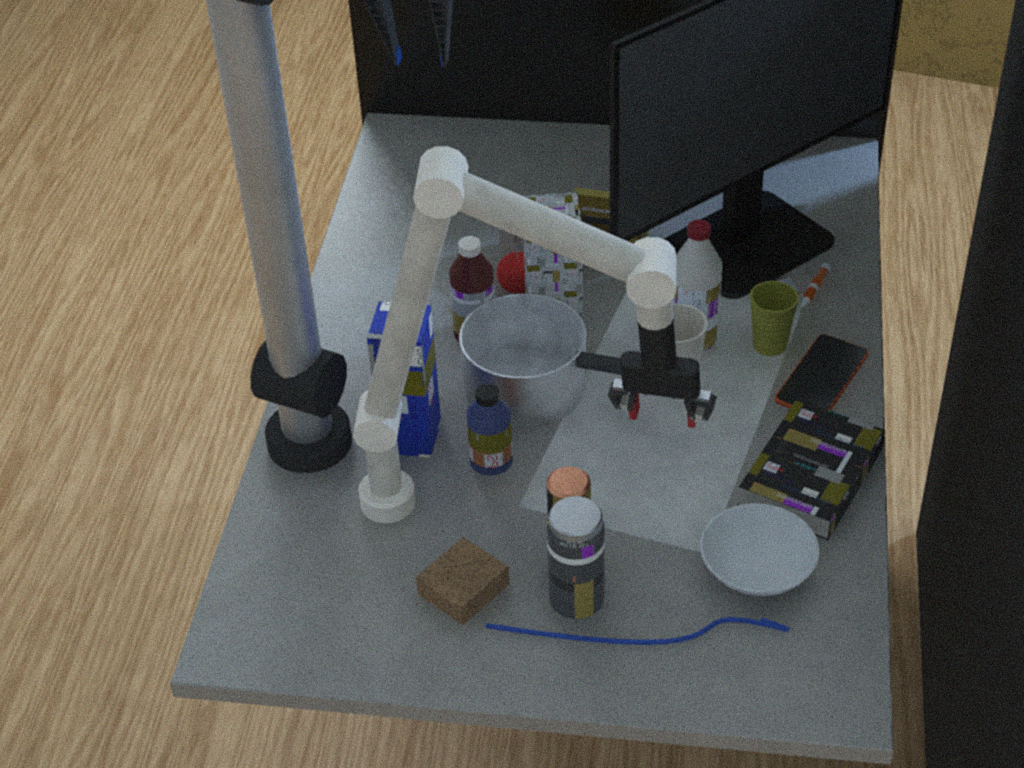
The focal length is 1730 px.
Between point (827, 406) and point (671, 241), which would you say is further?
point (671, 241)

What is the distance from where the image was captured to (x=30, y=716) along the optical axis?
3.158 meters

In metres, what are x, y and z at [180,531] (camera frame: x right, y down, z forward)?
(-0.666, 0.296, 3.477)

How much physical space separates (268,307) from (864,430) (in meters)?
0.781

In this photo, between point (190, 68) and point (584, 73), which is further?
point (190, 68)

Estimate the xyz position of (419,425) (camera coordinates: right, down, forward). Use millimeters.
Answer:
(-120, 54, 2244)

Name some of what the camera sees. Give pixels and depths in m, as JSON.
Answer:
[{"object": "cup", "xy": [772, 316], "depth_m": 2.342}]

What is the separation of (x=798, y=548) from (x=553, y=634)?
12.83 inches

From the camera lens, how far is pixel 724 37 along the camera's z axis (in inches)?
89.76

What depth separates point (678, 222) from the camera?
2630 millimetres

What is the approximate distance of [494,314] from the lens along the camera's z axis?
2.380 m

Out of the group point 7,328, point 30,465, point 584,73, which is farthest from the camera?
point 7,328

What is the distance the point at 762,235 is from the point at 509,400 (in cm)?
54.1

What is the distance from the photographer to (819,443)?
223.0 centimetres

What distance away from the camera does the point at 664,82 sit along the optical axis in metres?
2.255

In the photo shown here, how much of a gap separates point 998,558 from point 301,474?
96.4 centimetres

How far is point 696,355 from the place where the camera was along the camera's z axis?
231.0 centimetres

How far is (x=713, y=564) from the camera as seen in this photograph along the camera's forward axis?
2111 millimetres
